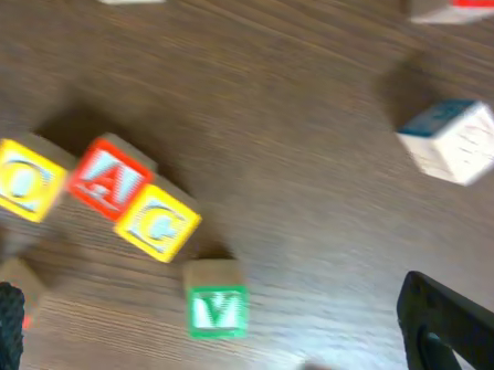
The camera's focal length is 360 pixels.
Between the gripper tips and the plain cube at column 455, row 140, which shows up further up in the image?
The plain cube at column 455, row 140.
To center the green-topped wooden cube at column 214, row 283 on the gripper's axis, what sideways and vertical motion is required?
Right by 0.8 cm, down by 5.9 cm.
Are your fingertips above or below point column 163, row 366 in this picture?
Above.
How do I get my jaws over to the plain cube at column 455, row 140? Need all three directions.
Right by 12.6 cm, up by 1.0 cm, forward by 9.4 cm.
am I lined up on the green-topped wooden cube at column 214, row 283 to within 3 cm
No.
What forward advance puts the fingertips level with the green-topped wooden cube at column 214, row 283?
Around 7.0 cm.
